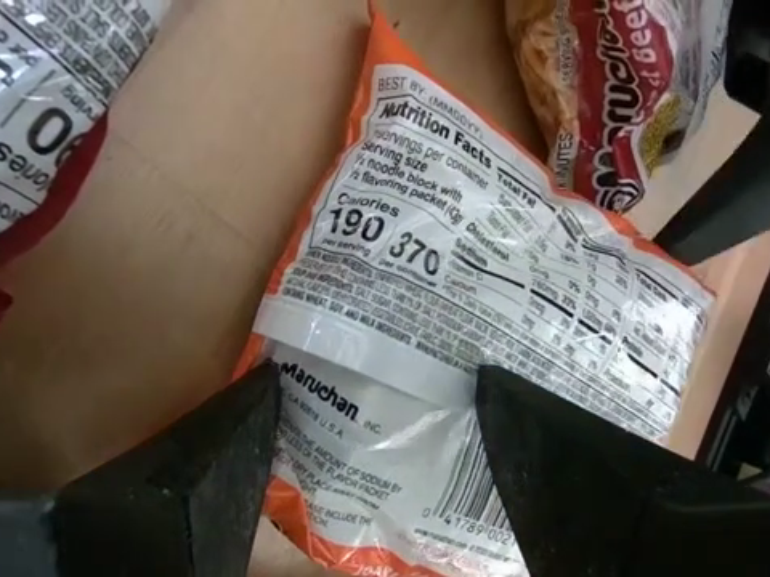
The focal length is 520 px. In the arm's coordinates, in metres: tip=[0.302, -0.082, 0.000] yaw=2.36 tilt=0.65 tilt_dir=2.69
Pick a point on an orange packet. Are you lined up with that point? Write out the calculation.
Orange packet: pixel (483, 353)
Spot straight below the gripper: (375, 384)
Error right in the image ≈ 0.013 m
Error up in the image ≈ 0.008 m
Image right, in the arm's axes = (cos(yaw), sin(yaw)) = (cos(2.36), sin(2.36)) = (-0.710, 0.704)
Image up, in the arm's axes = (-sin(yaw), cos(yaw)) = (-0.704, -0.710)
Move = error right × image right + error up × image up = 0.013 × (-0.710, 0.704) + 0.008 × (-0.704, -0.710) = (-0.015, 0.003) m
Target = tip + move = (0.302, -0.082) + (-0.015, 0.003) = (0.287, -0.079) m
Distance to move = √((-0.015)² + 0.003²) = 0.015 m
Lined up (within 0.02 m)? 0.015 < 0.02, so yes
